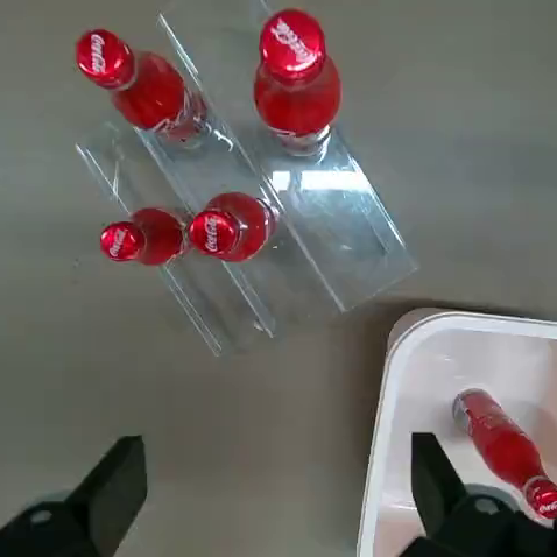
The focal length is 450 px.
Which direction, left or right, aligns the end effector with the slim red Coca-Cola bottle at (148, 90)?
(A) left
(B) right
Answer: (A) left
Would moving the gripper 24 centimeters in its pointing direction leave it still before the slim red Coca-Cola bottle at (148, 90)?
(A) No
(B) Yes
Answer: (A) No
